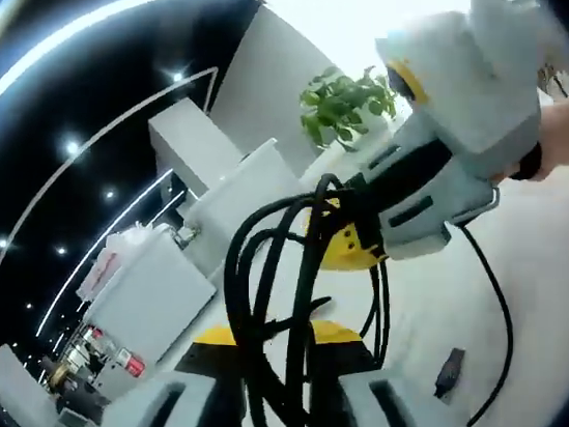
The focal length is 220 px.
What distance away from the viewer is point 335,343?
73 mm

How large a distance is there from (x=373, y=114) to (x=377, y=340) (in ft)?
2.398

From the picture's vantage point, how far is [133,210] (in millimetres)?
4105

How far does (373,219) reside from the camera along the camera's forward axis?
114 millimetres

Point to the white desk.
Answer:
(551, 306)

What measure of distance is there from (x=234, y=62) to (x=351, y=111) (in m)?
2.892

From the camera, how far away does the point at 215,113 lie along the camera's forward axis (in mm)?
3777

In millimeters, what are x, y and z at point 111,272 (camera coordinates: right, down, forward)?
(-496, 167, 467)

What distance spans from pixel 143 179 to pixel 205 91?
2208 millimetres

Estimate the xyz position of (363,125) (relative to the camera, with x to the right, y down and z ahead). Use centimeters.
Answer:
(29.5, -32.6, 73.4)

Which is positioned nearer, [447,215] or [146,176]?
[447,215]

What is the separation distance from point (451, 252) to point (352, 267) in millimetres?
129

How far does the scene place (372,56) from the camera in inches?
63.77

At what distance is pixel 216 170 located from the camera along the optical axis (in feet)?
8.750

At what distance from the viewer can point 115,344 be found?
1.323ft

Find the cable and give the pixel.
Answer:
(282, 306)

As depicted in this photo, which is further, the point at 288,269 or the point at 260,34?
the point at 260,34

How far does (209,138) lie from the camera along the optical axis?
8.947ft

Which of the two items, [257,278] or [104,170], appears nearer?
[257,278]
